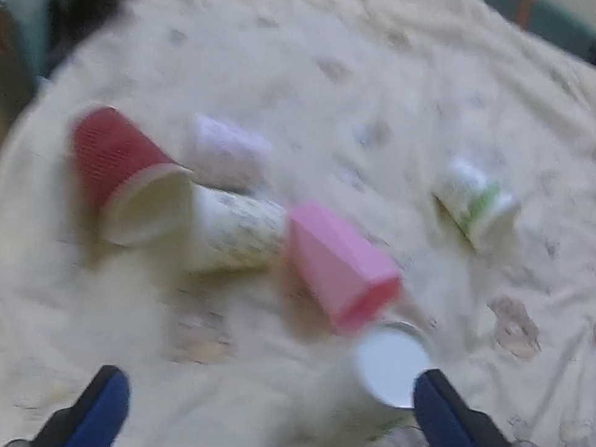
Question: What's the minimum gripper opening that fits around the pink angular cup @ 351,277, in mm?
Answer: 57 millimeters.

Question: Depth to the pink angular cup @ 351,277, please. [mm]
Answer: 257 millimeters.

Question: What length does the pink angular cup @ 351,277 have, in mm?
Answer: 105 millimeters.

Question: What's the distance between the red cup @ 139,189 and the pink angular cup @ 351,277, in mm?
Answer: 169 millimeters.

